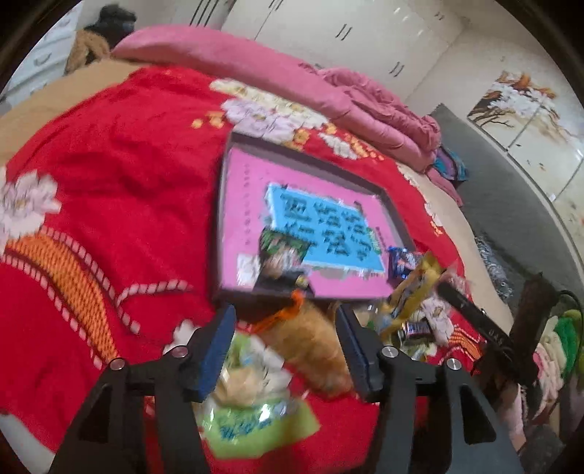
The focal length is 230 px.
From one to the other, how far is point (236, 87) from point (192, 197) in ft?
1.311

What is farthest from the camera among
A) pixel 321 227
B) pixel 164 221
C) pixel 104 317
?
pixel 321 227

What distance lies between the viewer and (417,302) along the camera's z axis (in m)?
0.195

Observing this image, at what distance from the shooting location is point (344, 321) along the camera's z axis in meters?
0.100

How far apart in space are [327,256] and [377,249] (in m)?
0.109

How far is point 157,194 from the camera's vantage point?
0.655 feet

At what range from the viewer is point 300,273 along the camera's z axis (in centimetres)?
19.5

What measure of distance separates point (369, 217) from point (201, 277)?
29.0 cm

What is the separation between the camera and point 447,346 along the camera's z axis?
0.265 m

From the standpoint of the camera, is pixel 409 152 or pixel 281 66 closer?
pixel 281 66

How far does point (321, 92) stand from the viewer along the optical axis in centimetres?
58.5

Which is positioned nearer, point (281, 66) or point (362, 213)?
point (362, 213)

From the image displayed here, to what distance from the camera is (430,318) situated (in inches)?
11.20

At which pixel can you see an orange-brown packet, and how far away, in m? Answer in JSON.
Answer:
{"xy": [313, 350], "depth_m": 0.156}

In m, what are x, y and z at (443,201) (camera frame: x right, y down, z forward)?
(0.801, -0.250, 0.937)

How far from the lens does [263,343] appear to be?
16.1cm

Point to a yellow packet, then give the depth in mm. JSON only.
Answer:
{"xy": [416, 287], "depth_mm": 194}

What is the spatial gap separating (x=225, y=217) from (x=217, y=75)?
1.636ft

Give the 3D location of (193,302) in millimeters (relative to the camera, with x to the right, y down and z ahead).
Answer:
(-68, 38, 151)
